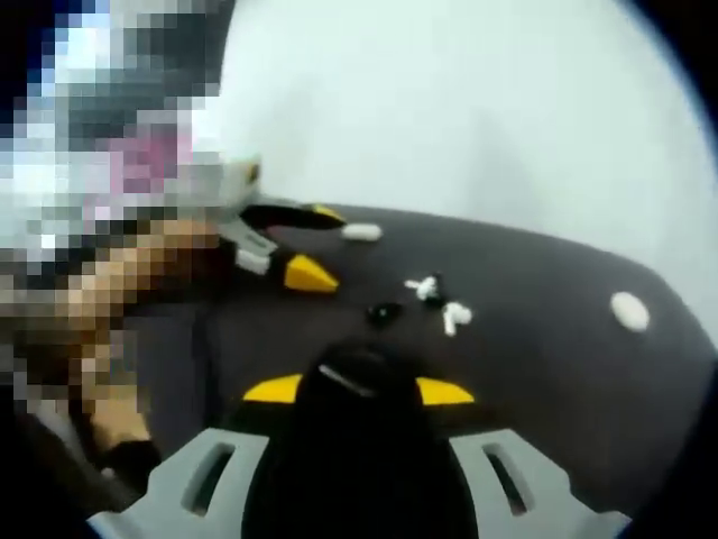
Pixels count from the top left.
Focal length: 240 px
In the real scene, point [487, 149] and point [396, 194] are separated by 296 millimetres, point to point.
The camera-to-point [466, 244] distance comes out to 368 millimetres.
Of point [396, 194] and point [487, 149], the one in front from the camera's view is point [487, 149].
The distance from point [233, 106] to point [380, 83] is 872 millimetres.
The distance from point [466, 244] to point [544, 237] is 284 millimetres.
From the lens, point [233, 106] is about 894 millimetres away.
